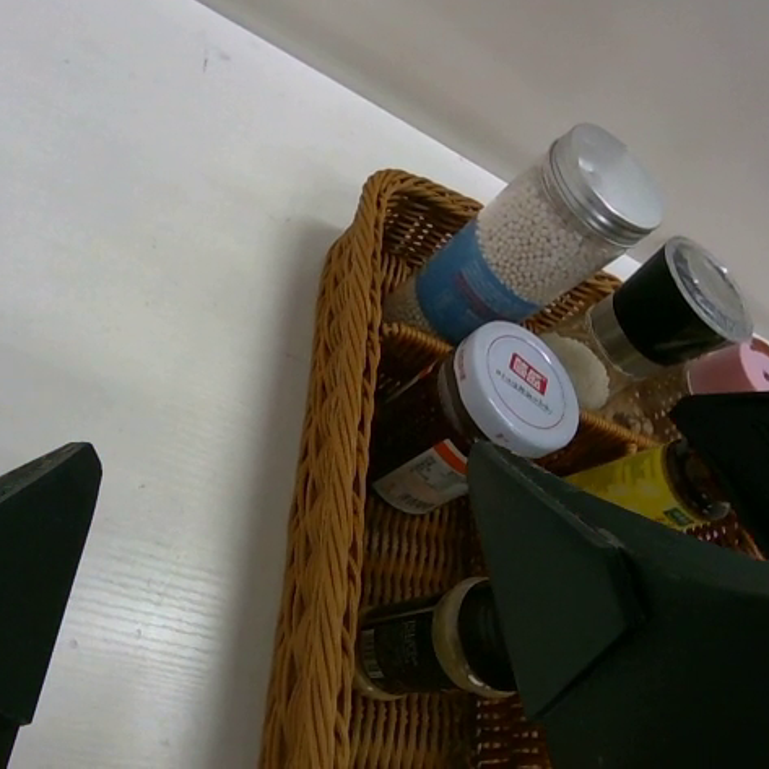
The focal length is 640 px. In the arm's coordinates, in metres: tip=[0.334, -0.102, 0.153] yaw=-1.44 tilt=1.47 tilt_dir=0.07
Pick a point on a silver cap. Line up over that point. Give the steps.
Silver cap: pixel (595, 176)
Where the gripper would land: (120, 596)
Gap right in the image ≈ 0.133 m
Gap up in the image ≈ 0.153 m
Image right, in the arm's axes = (cos(yaw), sin(yaw)) = (cos(-1.44), sin(-1.44)) = (0.130, -0.991)
Image up, in the arm's axes = (-sin(yaw), cos(yaw)) = (0.991, 0.130)
Move = gap right * image right + gap up * image up = 0.133 * (0.130, -0.991) + 0.153 * (0.991, 0.130) = (0.169, -0.112) m
Goal = tip + move = (0.334, -0.102) + (0.169, -0.112) = (0.503, -0.214) m
Length of the move = sqrt(0.169^2 + (-0.112)^2) = 0.203 m
Already lined up (within 0.02 m)? 0.203 >= 0.02, so no
